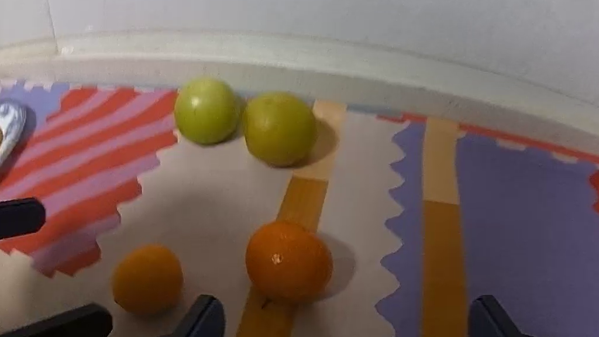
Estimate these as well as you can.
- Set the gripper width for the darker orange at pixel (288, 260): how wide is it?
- around 0.041 m
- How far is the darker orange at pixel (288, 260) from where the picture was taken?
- around 0.152 m
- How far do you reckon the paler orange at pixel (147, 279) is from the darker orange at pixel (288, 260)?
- around 0.066 m
